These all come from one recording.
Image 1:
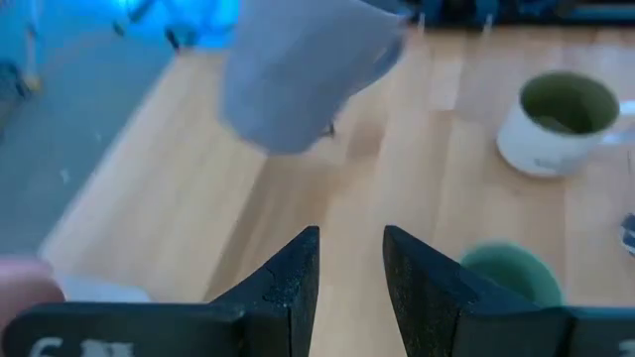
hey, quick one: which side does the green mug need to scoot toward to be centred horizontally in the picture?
left
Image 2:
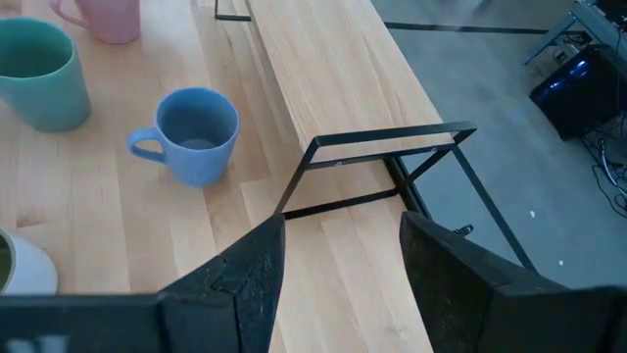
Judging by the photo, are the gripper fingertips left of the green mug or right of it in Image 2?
right
